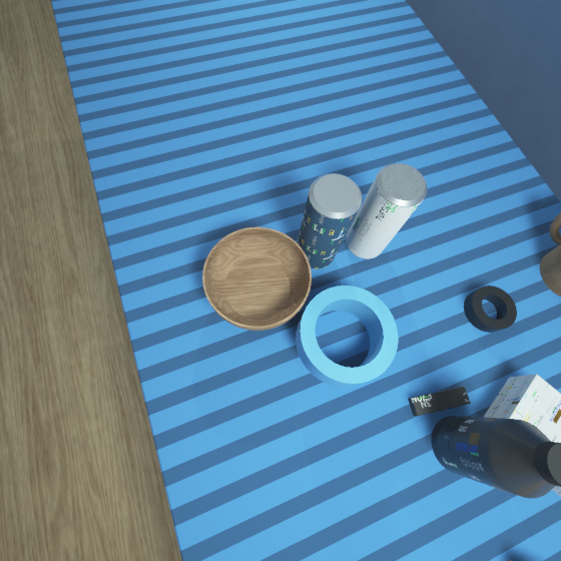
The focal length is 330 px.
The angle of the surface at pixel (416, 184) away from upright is 90°.
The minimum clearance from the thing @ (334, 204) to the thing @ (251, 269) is 0.2 inches.
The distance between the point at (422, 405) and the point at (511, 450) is 4.4 inches.
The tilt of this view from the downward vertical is 21°.
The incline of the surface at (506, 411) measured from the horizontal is 90°.
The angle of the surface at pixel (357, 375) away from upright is 90°.
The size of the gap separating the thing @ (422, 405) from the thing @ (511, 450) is 0.3 inches.
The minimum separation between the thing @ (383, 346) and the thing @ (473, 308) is 4.6 inches.
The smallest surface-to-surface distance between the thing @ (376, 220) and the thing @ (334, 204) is 0.7 inches.
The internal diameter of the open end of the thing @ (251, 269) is 4.7 inches.
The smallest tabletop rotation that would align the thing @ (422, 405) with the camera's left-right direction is 12°.
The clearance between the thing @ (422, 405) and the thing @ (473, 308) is 3.2 inches.
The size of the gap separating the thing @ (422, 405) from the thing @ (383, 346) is 1.9 inches.
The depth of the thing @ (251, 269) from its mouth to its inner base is 1.7 inches.
